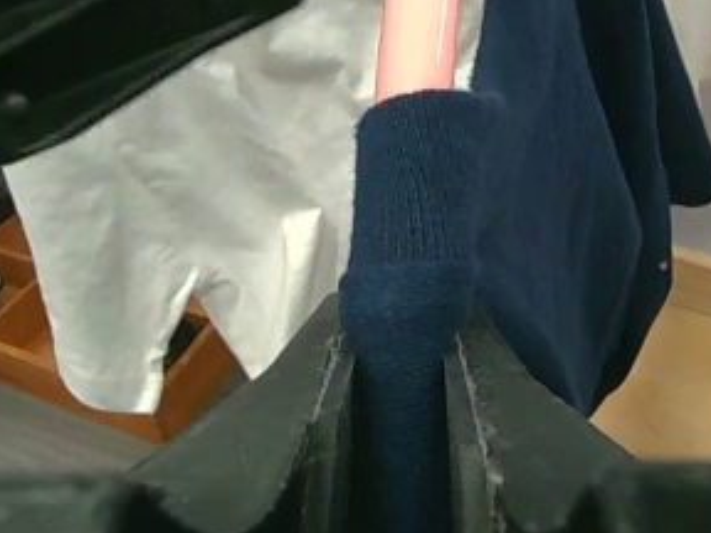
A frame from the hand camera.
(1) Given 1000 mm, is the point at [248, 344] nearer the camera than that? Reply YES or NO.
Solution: YES.
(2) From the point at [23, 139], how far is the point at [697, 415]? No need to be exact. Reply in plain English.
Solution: The Euclidean distance from the point at [23, 139] to the point at [697, 415] measures 563 mm.
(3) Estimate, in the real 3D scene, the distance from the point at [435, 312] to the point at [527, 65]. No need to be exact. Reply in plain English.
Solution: Taking depth into account, the point at [435, 312] and the point at [527, 65] are 59 mm apart.
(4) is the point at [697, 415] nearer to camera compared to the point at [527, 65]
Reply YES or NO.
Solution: NO.
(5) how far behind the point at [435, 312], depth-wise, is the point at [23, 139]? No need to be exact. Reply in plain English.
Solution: The difference in camera distance, the point at [23, 139] minus the point at [435, 312], is 86 mm.
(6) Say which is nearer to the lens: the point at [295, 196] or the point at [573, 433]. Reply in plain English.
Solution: Of the point at [295, 196] and the point at [573, 433], the camera is closer to the point at [573, 433].
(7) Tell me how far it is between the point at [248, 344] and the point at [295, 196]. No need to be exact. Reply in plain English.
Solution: From the point at [248, 344] to the point at [295, 196] it is 92 mm.
